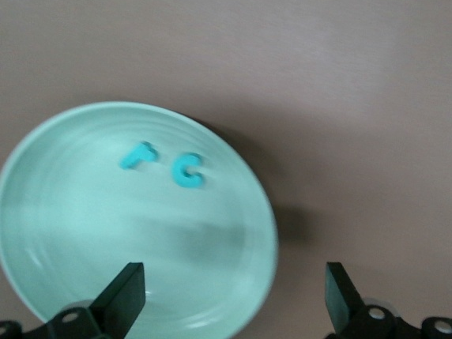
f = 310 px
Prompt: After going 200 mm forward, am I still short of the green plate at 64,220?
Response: Nope.

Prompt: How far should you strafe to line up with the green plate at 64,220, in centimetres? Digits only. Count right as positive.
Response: -14

